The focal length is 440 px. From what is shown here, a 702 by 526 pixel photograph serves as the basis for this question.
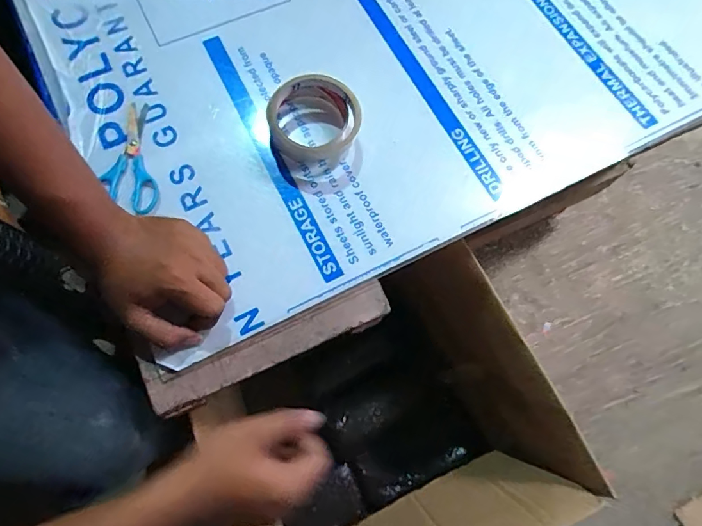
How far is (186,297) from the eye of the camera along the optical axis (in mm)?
349

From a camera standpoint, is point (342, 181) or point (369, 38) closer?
point (342, 181)

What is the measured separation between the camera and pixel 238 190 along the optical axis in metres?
0.432

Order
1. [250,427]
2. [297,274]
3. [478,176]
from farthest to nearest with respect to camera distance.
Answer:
[478,176], [297,274], [250,427]

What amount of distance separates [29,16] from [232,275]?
367 mm

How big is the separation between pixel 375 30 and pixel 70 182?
0.367m

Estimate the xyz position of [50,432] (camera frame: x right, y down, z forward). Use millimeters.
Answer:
(-238, 135, 329)

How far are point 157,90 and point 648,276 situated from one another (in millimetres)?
989

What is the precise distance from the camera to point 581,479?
1.604 ft

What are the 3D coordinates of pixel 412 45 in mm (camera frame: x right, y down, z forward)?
(67, -245, 505)

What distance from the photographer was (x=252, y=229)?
0.423 m

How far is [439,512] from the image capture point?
0.528m

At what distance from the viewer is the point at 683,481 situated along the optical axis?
85.4 cm

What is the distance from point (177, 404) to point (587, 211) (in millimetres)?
952

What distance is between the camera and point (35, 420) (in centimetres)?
32.5

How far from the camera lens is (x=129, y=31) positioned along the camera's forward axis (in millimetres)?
460

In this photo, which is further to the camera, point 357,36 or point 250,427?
point 357,36

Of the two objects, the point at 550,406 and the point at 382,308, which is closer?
the point at 382,308

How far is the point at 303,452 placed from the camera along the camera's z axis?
0.349 meters

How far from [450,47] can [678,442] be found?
33.10 inches

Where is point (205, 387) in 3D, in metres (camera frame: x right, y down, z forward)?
(-0.129, 0.110, 0.378)

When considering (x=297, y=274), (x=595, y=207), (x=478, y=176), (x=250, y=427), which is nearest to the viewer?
(x=250, y=427)

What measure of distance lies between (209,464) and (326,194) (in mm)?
262
